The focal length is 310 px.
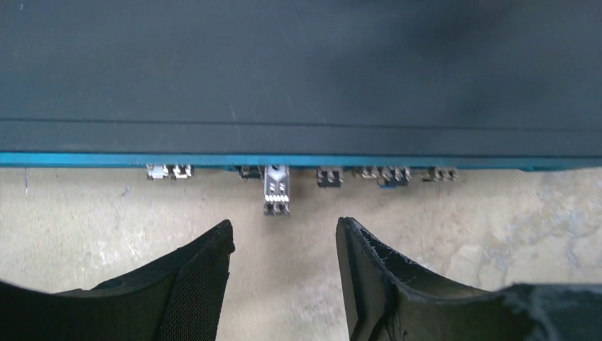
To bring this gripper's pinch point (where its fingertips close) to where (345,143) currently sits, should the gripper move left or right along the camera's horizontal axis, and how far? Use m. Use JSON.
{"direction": "right", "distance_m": 0.029}

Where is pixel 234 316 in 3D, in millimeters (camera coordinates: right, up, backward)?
(-44, -88, -187)

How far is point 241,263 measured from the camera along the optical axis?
0.191 meters

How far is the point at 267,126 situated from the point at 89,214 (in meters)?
0.125

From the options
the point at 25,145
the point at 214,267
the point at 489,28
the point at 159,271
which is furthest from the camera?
the point at 489,28

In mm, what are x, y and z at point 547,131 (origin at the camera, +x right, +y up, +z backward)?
(141, 25, -176)

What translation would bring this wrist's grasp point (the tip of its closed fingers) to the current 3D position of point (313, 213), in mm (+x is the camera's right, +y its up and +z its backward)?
(13, -2, -51)

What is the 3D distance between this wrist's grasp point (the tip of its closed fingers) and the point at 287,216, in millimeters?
49

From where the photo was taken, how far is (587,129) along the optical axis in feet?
0.586

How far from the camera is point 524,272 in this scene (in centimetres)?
21.2

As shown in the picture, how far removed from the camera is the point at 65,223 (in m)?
0.181

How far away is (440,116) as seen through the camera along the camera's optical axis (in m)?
0.169

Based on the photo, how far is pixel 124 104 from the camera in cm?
15.2

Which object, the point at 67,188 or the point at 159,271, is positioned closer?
the point at 159,271

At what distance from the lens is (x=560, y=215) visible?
0.720 ft

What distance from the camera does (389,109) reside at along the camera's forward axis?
0.547 feet

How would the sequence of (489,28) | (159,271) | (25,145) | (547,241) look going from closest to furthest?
(159,271), (25,145), (489,28), (547,241)

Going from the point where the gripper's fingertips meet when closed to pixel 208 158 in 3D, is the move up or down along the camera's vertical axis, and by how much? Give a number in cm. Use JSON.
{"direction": "up", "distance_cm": 3.1}

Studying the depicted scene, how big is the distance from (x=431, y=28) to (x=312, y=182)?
11.6cm

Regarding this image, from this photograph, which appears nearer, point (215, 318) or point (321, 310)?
point (215, 318)

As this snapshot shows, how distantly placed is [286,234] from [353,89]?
0.097 metres

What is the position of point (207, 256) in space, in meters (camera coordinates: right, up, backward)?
(-0.033, -0.028, -0.103)

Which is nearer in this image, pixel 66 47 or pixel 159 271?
pixel 159 271

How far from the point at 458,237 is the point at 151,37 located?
22.5 centimetres

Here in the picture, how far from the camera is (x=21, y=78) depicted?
0.149 metres

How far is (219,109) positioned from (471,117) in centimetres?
13.9

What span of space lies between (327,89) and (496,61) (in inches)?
4.04
